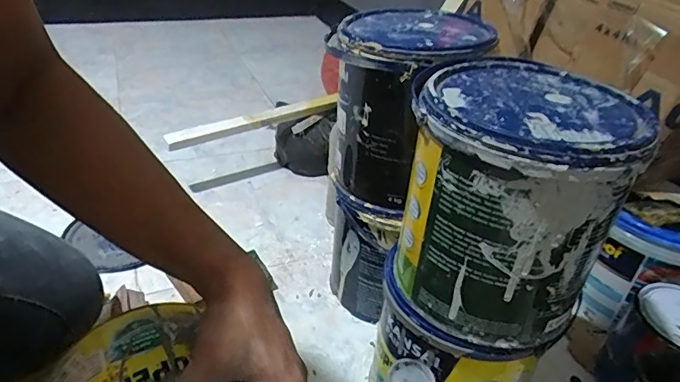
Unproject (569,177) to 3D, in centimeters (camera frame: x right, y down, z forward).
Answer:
(15.2, -0.9, 31.4)

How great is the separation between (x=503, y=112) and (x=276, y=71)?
54.54 inches

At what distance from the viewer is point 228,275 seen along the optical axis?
1.198 feet

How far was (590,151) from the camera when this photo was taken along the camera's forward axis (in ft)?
1.027

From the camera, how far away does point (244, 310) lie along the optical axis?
35.5 centimetres

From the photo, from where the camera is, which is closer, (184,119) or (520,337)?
(520,337)

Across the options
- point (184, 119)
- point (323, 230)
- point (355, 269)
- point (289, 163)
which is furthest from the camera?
point (184, 119)

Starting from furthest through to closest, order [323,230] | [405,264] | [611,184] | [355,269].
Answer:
[323,230], [355,269], [405,264], [611,184]

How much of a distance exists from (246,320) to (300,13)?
190.4 centimetres

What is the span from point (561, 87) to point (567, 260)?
15.1 centimetres

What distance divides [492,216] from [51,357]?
0.506 m

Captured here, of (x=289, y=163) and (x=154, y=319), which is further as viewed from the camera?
(x=289, y=163)

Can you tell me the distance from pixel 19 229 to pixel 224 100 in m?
0.902

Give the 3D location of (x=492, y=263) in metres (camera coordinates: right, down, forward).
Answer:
(0.120, 0.057, 0.373)

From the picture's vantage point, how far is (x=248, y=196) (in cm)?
94.4

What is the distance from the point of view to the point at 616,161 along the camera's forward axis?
0.315m

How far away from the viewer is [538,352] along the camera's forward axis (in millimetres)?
433

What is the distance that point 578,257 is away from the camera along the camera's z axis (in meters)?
0.372

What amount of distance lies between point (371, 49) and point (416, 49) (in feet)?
0.150

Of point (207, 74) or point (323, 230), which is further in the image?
point (207, 74)

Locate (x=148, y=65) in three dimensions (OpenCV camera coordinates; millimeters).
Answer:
(-683, -448, 1690)

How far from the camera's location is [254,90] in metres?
1.476

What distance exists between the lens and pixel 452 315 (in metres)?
0.417
